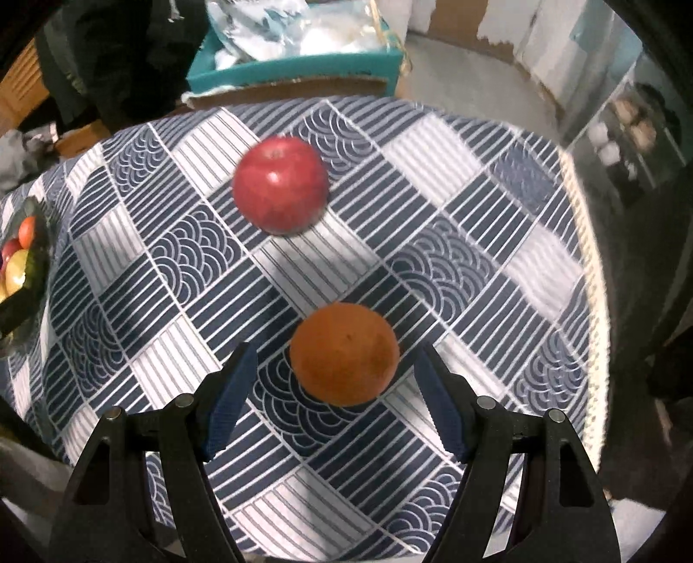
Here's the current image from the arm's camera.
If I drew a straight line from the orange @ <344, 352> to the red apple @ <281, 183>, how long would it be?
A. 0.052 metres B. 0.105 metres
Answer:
B
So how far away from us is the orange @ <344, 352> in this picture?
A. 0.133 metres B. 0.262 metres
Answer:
A
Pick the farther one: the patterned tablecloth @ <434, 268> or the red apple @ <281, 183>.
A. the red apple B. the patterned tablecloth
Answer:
B
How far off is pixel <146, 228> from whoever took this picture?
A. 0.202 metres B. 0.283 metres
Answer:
A
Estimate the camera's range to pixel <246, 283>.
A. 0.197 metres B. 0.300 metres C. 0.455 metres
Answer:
A
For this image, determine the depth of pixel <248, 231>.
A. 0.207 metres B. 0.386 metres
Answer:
A
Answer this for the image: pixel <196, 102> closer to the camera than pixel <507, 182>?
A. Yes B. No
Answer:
B
